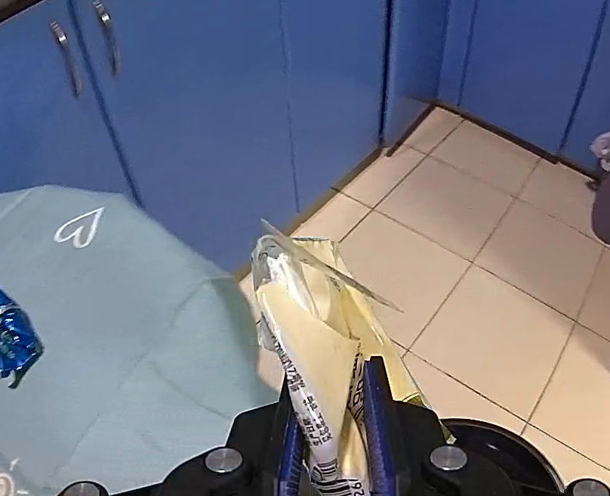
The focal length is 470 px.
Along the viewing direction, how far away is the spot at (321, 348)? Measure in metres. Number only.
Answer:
0.103
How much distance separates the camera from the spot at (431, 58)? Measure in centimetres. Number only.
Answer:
127.3
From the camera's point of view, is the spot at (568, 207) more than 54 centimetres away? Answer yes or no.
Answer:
Yes
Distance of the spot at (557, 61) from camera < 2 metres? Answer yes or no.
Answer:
Yes
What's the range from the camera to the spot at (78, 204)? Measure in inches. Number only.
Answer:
15.3
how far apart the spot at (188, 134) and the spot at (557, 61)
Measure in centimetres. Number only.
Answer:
100.6
